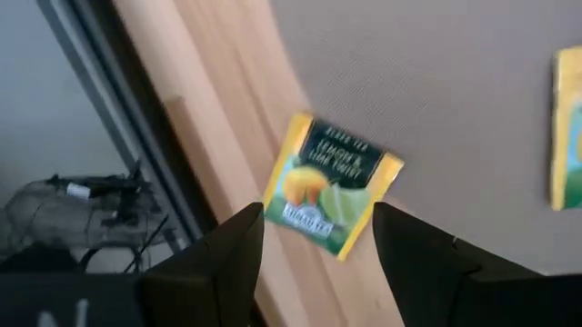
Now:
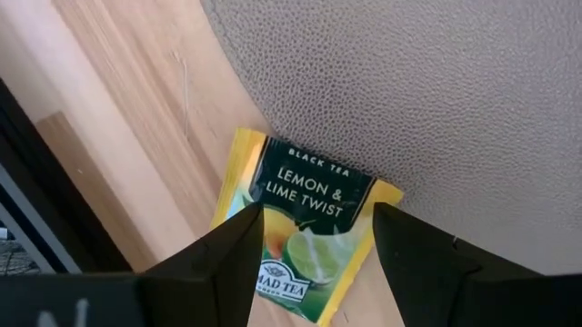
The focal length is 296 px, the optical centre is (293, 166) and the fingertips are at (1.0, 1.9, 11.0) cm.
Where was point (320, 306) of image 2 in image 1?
[340, 244]
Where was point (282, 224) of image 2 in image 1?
[318, 180]
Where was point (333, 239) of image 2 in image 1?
[352, 194]
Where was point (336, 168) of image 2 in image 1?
[358, 144]
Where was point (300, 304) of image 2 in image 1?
[326, 240]
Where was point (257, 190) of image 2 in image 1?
[303, 155]
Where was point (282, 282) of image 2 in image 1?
[314, 222]
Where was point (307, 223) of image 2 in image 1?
[336, 180]
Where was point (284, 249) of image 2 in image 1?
[318, 198]
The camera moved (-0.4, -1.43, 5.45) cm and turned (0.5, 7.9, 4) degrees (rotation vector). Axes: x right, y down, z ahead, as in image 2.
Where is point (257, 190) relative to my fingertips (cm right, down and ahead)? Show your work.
In image 1: (303, 155)
Lens distortion: small
Corrected for the turn = (303, 155) rotated by (-0.5, -7.9, -4) degrees = (261, 158)
Parallax in y = 158 - 190 = -32 px
Pixels from centre = 158 - 166 = -8 px
Depth = (focal length · move down - pixels from centre · move ahead) / parallax = (296 · (-1.43) - (-8) · 5.45) / (-32) = (-423.28 - (-43.6)) / (-32) = -379.68 / (-32) = 11.9 cm
Right of the camera = (x - centre x) · depth / focal length = (257 - 293) · 11.9 / 296 = -1.4 cm
Down from the camera = (y - centre y) · depth / focal length = (190 - 166) · 11.9 / 296 = 1.0 cm
Offset = (right, down, depth) - fingertips = (-1.4, 1.0, 11.9) - (1.0, 1.9, 11.0) = (-2.4, -0.9, 0.9) cm
If I closed now, would that point be between the fingertips? maybe
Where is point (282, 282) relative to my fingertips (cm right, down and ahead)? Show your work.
In image 1: (314, 222)
Lens distortion: small
Corrected for the turn = (314, 222) rotated by (-0.5, -7.9, -4) degrees = (277, 224)
Parallax in y = 224 - 282 = -58 px
Pixels from centre = 224 - 166 = 58 px
Depth = (focal length · move down - pixels from centre · move ahead) / parallax = (296 · (-1.43) - 58 · 5.45) / (-58) = (-423.28 - 316.1) / (-58) = -739.38 / (-58) = 12.7 cm
Right of the camera = (x - centre x) · depth / focal length = (282 - 293) · 12.7 / 296 = -0.5 cm
Down from the camera = (y - centre y) · depth / focal length = (282 - 166) · 12.7 / 296 = 5.0 cm
Offset = (right, down, depth) - fingertips = (-0.5, 5.0, 12.7) - (1.0, 1.9, 11.0) = (-1.5, 3.1, 1.7) cm
If I closed now, would that point be between the fingertips? no
